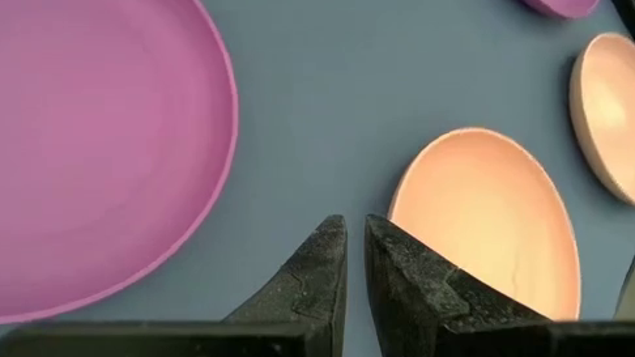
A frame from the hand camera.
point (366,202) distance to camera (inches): 11.2
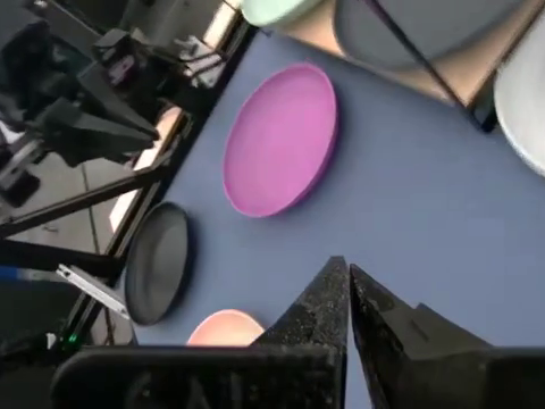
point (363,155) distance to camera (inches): 14.3
